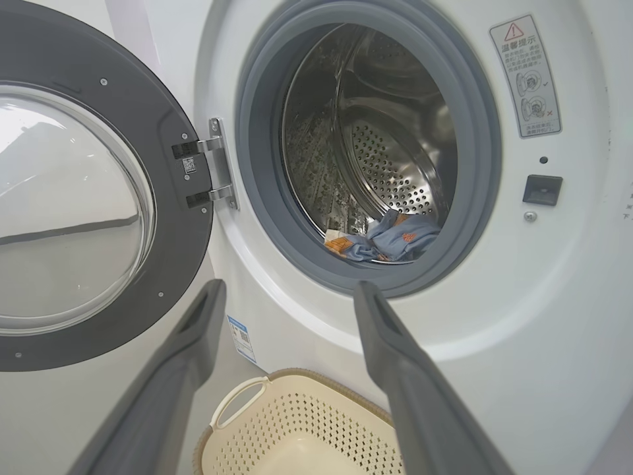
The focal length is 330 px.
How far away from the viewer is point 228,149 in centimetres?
46.1

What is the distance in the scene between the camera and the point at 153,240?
42.9cm

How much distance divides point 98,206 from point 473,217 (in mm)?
410

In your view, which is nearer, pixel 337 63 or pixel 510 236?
pixel 510 236

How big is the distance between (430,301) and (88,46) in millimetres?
476

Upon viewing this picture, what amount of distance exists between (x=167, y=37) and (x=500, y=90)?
1.305 ft

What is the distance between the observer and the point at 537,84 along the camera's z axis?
0.230m

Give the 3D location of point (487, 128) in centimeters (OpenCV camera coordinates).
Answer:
(12.8, -8.3, 25.8)

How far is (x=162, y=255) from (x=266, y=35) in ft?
1.042

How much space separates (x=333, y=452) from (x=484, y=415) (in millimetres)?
273

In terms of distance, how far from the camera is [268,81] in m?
0.389

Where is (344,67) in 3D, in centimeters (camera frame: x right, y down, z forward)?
(4.7, -30.4, 58.1)

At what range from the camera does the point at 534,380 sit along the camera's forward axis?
0.981ft

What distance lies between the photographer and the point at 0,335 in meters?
0.345

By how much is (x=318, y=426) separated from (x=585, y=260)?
0.445 metres

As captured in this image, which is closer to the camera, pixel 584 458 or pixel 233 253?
pixel 584 458

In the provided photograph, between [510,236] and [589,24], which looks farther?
[510,236]

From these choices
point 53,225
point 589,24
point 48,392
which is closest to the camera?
point 589,24

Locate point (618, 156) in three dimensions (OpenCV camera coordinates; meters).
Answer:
(0.182, -0.049, 0.208)

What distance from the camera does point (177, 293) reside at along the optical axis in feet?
1.579

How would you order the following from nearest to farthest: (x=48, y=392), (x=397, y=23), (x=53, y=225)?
1. (x=397, y=23)
2. (x=53, y=225)
3. (x=48, y=392)

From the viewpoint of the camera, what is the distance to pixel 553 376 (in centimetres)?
28.7

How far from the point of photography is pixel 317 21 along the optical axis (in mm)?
299
